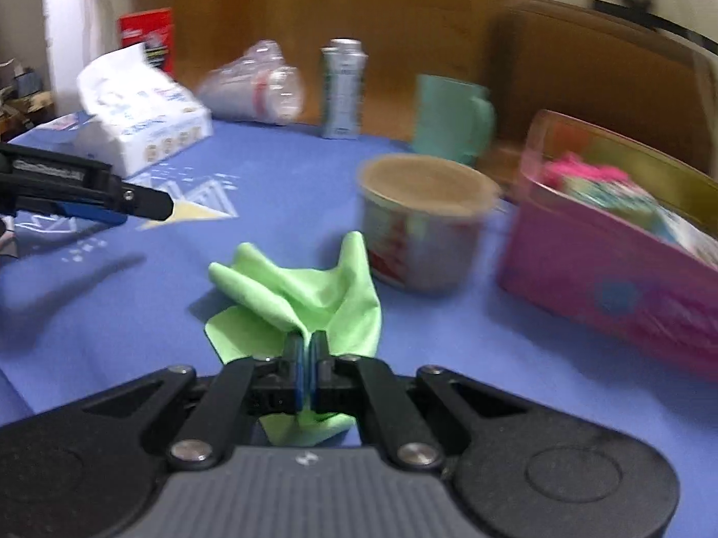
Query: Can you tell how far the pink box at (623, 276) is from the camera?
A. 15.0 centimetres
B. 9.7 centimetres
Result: A
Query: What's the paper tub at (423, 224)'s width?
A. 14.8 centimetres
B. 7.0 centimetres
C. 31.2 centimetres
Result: B
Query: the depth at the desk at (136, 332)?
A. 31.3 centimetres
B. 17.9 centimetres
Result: B
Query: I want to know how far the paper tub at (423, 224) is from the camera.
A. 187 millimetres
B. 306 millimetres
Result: A
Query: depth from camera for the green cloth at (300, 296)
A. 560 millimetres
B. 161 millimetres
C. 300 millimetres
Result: B
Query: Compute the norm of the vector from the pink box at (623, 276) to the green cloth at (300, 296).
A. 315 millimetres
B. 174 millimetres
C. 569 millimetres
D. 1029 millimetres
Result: B
